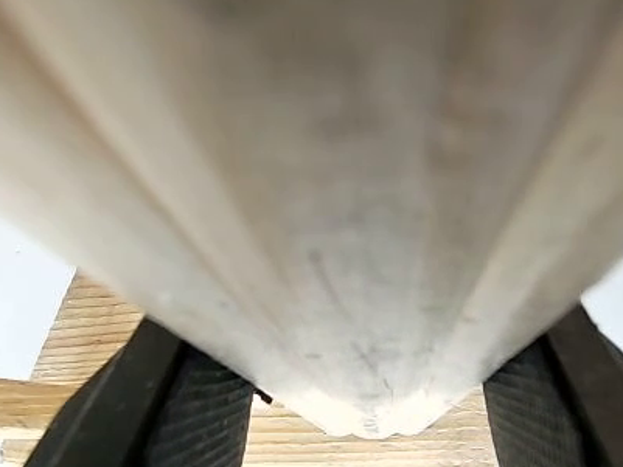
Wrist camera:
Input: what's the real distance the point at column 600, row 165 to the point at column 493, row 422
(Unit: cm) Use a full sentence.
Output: The actual distance between the point at column 600, row 165 and the point at column 493, row 422 is close to 6 centimeters.
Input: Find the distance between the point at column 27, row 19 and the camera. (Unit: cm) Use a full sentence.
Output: Along the camera's viewing axis, the point at column 27, row 19 is 4 centimeters out.
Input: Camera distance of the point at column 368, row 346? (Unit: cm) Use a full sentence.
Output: From where the picture was taken, the point at column 368, row 346 is about 6 centimeters away.
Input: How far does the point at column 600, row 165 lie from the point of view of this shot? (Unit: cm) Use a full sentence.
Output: The point at column 600, row 165 appears at a camera distance of 4 centimeters.
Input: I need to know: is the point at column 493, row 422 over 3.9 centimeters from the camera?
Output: Yes
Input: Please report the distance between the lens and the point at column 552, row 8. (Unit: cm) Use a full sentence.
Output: Measured from the camera, the point at column 552, row 8 is 3 centimeters away.
